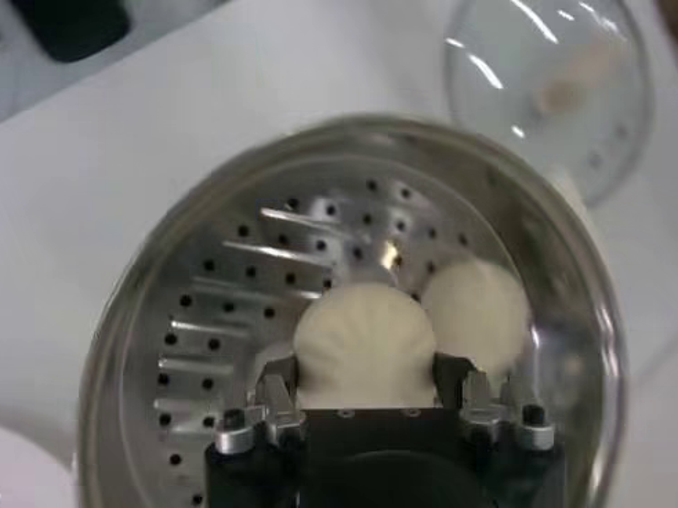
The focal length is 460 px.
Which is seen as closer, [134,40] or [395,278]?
[395,278]

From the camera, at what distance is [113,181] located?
1.276ft

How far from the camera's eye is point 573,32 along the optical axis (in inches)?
21.09

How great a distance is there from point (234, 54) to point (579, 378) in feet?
1.270

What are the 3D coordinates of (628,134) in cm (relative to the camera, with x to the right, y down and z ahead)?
(36.1, -14.8, 55.8)

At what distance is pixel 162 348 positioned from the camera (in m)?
0.258

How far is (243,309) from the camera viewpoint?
0.274 m

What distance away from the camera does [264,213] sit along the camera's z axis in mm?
278

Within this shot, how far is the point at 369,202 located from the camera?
0.978ft

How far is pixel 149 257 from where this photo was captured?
0.196 meters

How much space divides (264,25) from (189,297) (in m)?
0.291

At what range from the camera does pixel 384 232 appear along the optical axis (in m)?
0.302

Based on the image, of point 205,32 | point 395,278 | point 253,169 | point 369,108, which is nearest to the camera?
point 253,169

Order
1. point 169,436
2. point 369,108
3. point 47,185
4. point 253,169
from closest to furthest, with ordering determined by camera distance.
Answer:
1. point 253,169
2. point 169,436
3. point 47,185
4. point 369,108

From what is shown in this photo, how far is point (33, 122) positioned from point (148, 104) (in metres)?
0.090

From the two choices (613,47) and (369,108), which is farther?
(613,47)

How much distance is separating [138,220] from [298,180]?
0.607 feet

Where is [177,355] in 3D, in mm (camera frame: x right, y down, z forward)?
(-93, 58, 261)

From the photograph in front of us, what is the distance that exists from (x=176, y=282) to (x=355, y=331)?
0.108 meters

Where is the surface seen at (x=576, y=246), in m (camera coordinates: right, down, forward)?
(0.139, -0.004, 0.263)

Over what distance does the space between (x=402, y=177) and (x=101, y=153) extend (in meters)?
0.259

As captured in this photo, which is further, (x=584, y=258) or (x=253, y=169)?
(x=584, y=258)

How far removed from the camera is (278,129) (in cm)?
43.0
